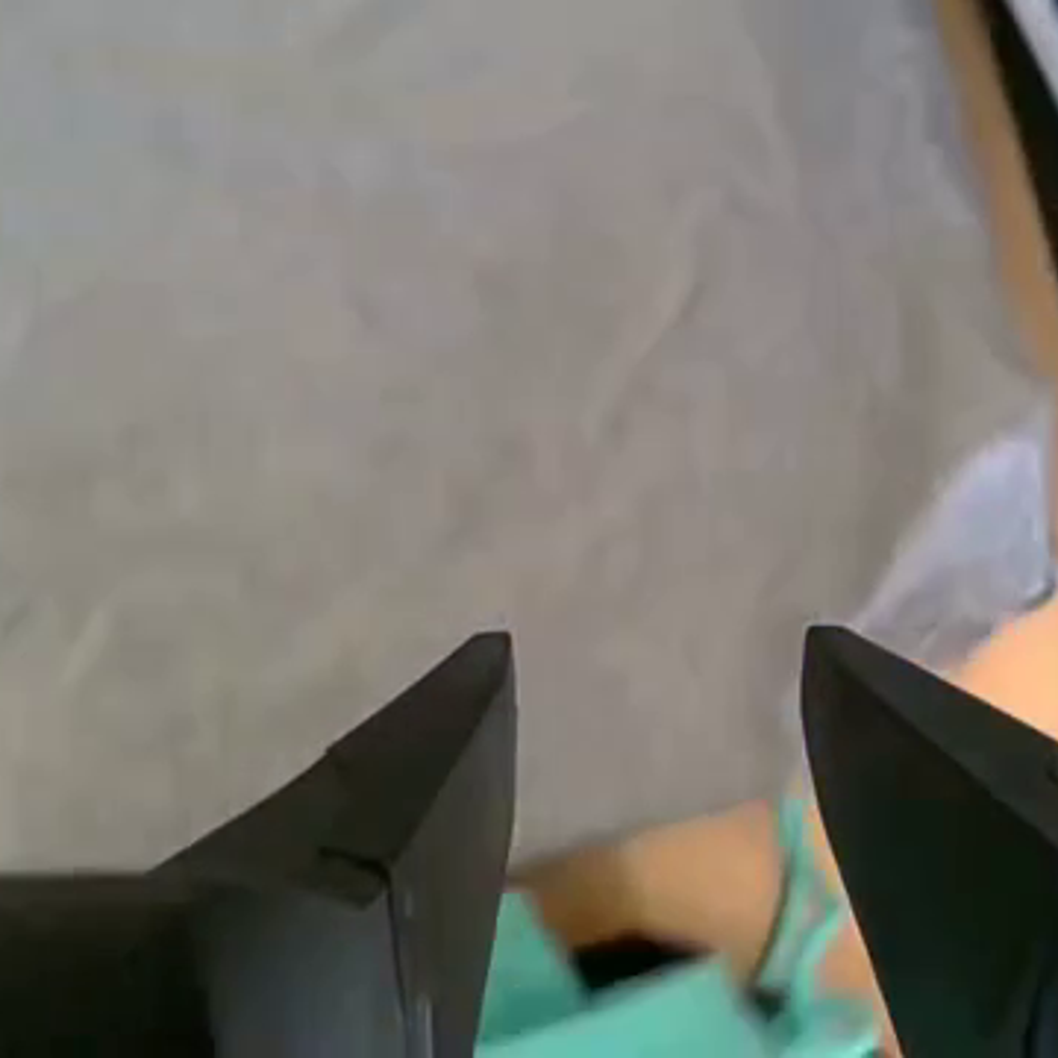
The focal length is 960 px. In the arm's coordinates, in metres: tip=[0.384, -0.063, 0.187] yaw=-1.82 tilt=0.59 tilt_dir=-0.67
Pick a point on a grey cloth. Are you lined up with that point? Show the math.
Grey cloth: pixel (236, 342)
Where the gripper would land: (429, 690)
Error right in the picture ≈ -0.062 m
Error up in the picture ≈ 0.103 m
Picture right, in the arm's axes = (cos(yaw), sin(yaw)) = (cos(-1.82), sin(-1.82)) = (-0.247, -0.969)
Picture up, in the arm's axes = (-sin(yaw), cos(yaw)) = (0.969, -0.247)
Move = error right × picture right + error up × picture up = -0.062 × (-0.247, -0.969) + 0.103 × (0.969, -0.247) = (0.115, 0.035) m
Target = tip + move = (0.384, -0.063) + (0.115, 0.035) = (0.499, -0.028) m
Distance to move = √(0.115² + 0.035²) = 0.120 m
Lined up (within 0.02 m)? 0.120 ≥ 0.02, so no
